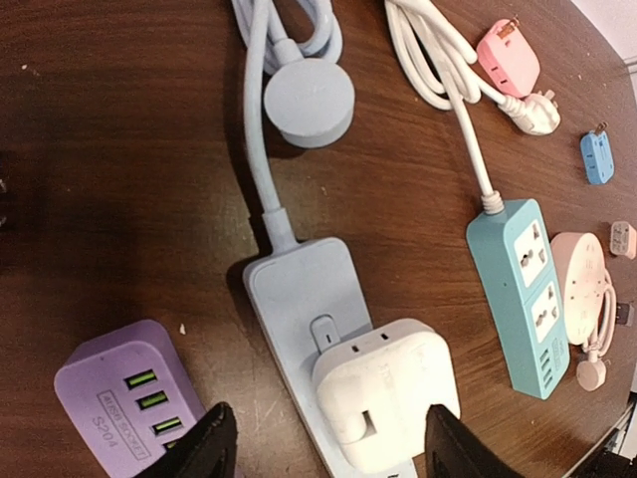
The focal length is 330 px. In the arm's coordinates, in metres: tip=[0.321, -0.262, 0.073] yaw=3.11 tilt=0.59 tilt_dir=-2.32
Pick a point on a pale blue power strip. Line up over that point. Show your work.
Pale blue power strip: pixel (510, 246)
Going straight down, the gripper lands at: (291, 378)
Gap right in the picture ≈ 0.131 m
Gap up in the picture ≈ 0.056 m
Picture right, in the arm's axes = (cos(yaw), sin(yaw)) = (cos(3.11), sin(3.11)) = (-1.000, 0.032)
Picture up, in the arm's axes = (-sin(yaw), cos(yaw)) = (-0.032, -1.000)
Move = gap right × picture right + gap up × picture up = 0.131 × (-1.000, 0.032) + 0.056 × (-0.032, -1.000) = (-0.133, -0.052) m
Goal = tip + move = (0.321, -0.262) + (-0.133, -0.052) = (0.188, -0.314) m
Length of the move = √((-0.133)² + (-0.052)²) = 0.143 m
Already lined up (within 0.02 m)? 0.143 ≥ 0.02, so no
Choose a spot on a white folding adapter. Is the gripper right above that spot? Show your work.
White folding adapter: pixel (379, 380)
Going straight down, the gripper lands at: (291, 378)
Gap right in the picture ≈ 0.028 m
Gap up in the picture ≈ 0.003 m
Picture right, in the arm's axes = (cos(yaw), sin(yaw)) = (cos(3.11), sin(3.11)) = (-1.000, 0.032)
Picture up, in the arm's axes = (-sin(yaw), cos(yaw)) = (-0.032, -1.000)
Move = gap right × picture right + gap up × picture up = 0.028 × (-1.000, 0.032) + 0.003 × (-0.032, -1.000) = (-0.028, -0.002) m
Goal = tip + move = (0.321, -0.262) + (-0.028, -0.002) = (0.293, -0.264) m
Length of the move = √((-0.028)² + (-0.002)²) = 0.028 m
Lined up (within 0.02 m)? 0.028 ≥ 0.02, so no
